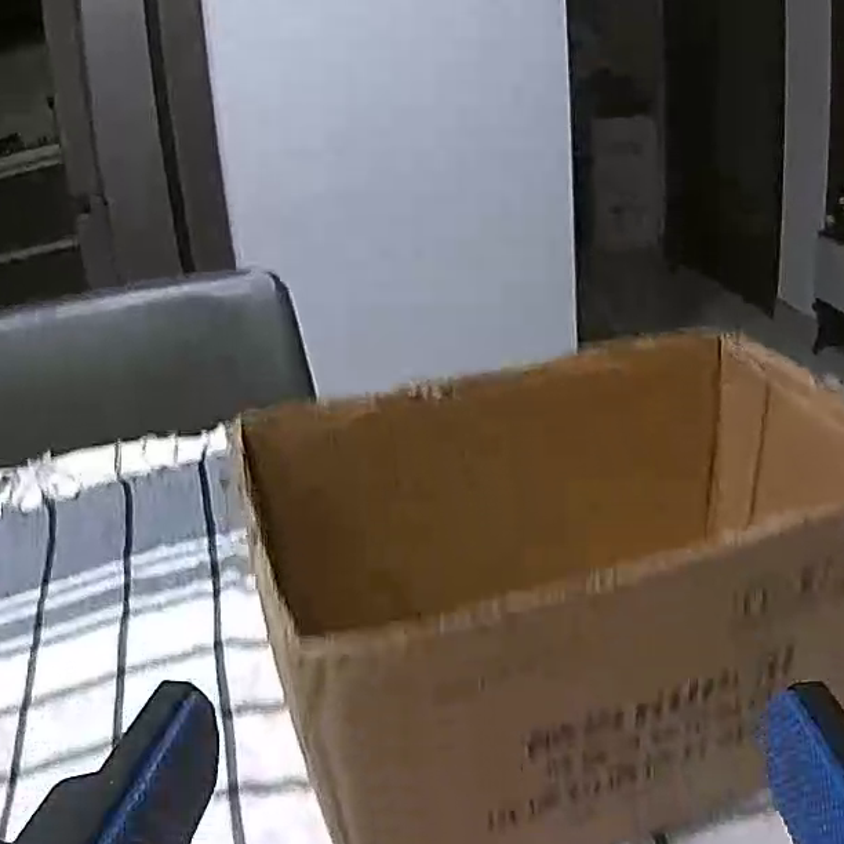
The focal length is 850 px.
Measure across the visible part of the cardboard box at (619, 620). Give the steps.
Physical size ≈ 20.4 cm
Opposite edges: (551, 363), (674, 827)
Size in the image = √((674 - 551)² + (827 - 363)²) = 480 px
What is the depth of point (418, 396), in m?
0.35
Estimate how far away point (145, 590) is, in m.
0.49
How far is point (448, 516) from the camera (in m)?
0.39
